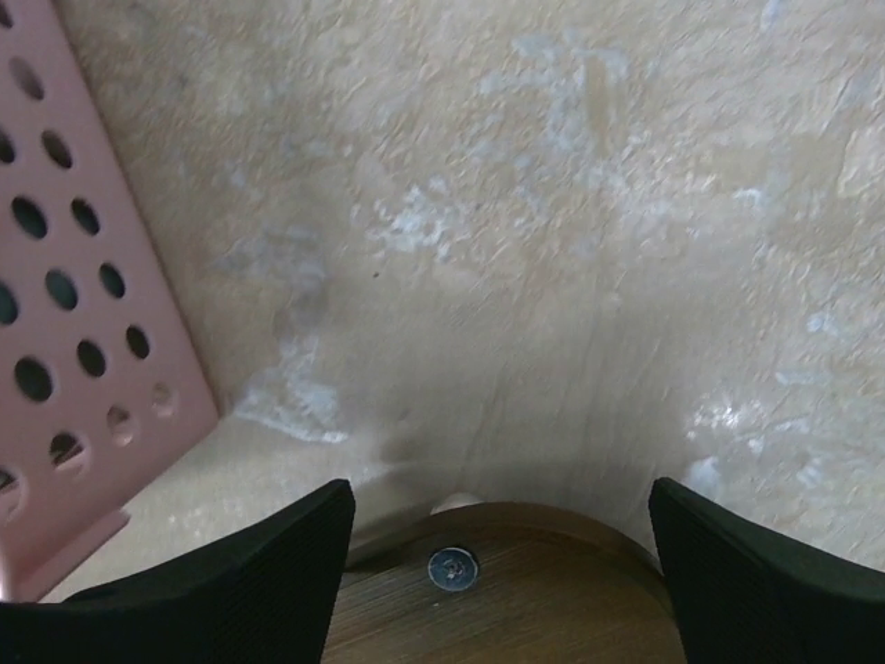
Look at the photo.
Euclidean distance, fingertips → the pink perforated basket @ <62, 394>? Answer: around 9.3 centimetres
